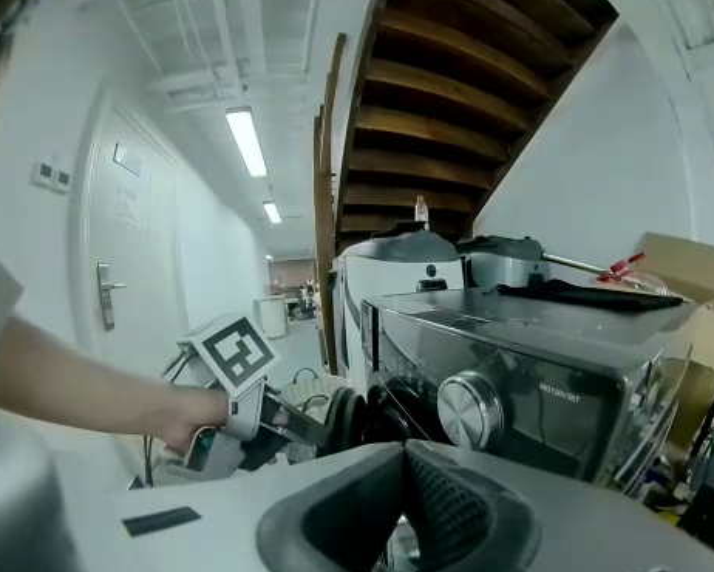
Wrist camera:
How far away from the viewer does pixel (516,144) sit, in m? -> 1.388 m
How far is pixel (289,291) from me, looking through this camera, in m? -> 4.567 m
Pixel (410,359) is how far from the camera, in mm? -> 275 mm
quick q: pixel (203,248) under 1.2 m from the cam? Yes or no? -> no
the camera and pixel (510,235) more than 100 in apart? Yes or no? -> no
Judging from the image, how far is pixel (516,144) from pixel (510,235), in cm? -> 70.3 cm
